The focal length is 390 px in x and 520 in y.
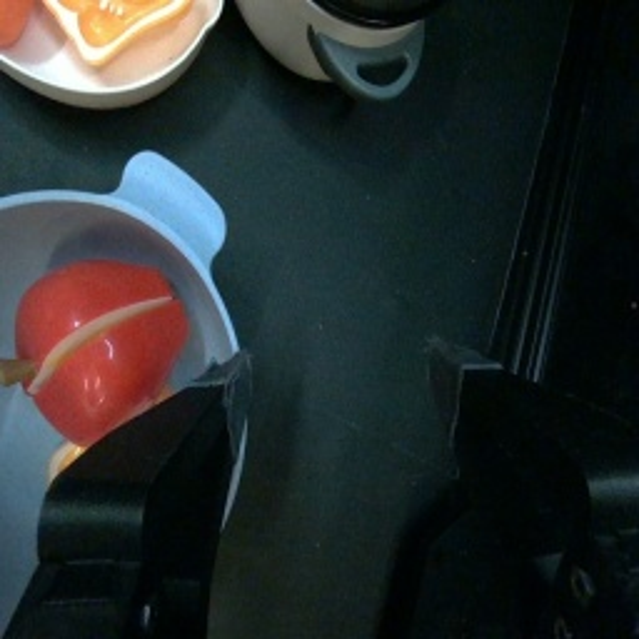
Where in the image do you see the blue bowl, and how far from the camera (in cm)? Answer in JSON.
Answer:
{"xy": [151, 213], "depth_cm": 13.7}

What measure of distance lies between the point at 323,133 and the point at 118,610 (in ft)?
0.619

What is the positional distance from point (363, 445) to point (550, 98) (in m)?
0.220

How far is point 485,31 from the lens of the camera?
25.2 cm

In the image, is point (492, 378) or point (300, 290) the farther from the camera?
point (300, 290)

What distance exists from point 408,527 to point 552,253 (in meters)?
0.164

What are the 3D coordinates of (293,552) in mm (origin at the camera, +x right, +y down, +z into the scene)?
(-13, 89, 199)

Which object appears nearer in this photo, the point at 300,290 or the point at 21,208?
the point at 21,208

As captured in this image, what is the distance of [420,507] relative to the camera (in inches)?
8.80

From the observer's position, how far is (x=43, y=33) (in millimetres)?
162

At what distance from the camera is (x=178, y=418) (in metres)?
0.096

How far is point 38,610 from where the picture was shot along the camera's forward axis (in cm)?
6.5

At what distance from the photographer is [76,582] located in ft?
0.224

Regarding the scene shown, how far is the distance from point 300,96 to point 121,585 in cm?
19.0

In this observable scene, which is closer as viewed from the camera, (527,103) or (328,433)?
(328,433)

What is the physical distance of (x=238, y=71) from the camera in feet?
0.651

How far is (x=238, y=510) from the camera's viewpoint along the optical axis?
0.191m

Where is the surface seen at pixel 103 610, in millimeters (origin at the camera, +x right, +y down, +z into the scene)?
(-36, 37, 65)
